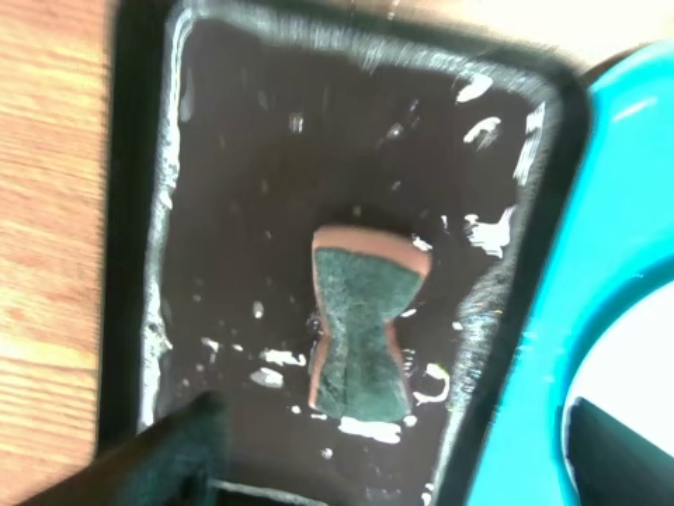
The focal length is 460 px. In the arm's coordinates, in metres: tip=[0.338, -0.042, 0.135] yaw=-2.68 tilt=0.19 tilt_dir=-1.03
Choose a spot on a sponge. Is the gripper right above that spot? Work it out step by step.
Sponge: pixel (371, 267)
Spot straight below the gripper: (395, 263)
Error right in the image ≈ -0.011 m
Error up in the image ≈ -0.002 m
Image right, in the arm's axes = (cos(yaw), sin(yaw)) = (cos(-2.68), sin(-2.68)) = (-0.895, -0.445)
Image up, in the arm's axes = (-sin(yaw), cos(yaw)) = (0.445, -0.895)
Move = error right · image right + error up · image up = -0.011 · (-0.895, -0.445) + (-0.002) · (0.445, -0.895) = (0.009, 0.007) m
Target = tip + move = (0.338, -0.042) + (0.009, 0.007) = (0.347, -0.035) m
Distance to move = √(0.009² + 0.007²) = 0.011 m
Lined up (within 0.02 m)? 0.011 < 0.02, so yes
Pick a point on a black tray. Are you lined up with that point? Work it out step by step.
Black tray: pixel (115, 426)
Spot straight below the gripper: (395, 263)
Error right in the image ≈ -0.146 m
Error up in the image ≈ -0.093 m
Image right, in the arm's axes = (cos(yaw), sin(yaw)) = (cos(-2.68), sin(-2.68)) = (-0.895, -0.445)
Image up, in the arm's axes = (-sin(yaw), cos(yaw)) = (0.445, -0.895)
Move = error right · image right + error up · image up = -0.146 · (-0.895, -0.445) + (-0.093) · (0.445, -0.895) = (0.089, 0.148) m
Target = tip + move = (0.338, -0.042) + (0.089, 0.148) = (0.427, 0.106) m
Distance to move = √(0.089² + 0.148²) = 0.173 m
Lined up (within 0.02 m)? 0.173 ≥ 0.02, so no
